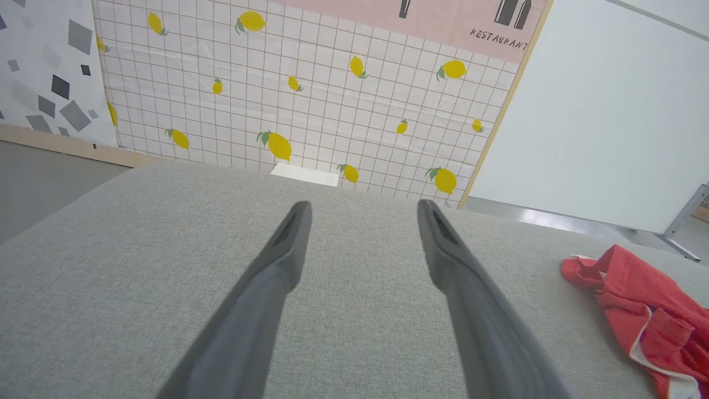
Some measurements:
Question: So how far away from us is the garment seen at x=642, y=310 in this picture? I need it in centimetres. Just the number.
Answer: 24.4

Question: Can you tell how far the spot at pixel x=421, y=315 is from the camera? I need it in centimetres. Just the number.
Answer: 24.5

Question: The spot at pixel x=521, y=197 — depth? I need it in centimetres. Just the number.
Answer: 117.5

